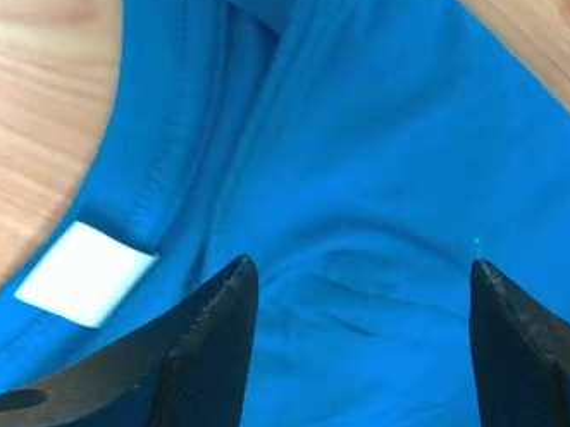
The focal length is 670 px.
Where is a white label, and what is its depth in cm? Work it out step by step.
Position in the image: (88, 271)
Edge pixels: (49, 248), (118, 303)
Size in pixels = sqrt((118 - 49)^2 + (303 - 248)^2) = 88 px
True size: about 2.3 cm
Distance from the camera = focal length * true size / size in pixels = 670 * 2.3 / 88 = 17.5 cm
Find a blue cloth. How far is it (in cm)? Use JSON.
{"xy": [322, 119], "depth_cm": 16.4}
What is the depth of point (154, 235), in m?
0.169
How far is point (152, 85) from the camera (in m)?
0.156
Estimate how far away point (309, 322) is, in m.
0.196
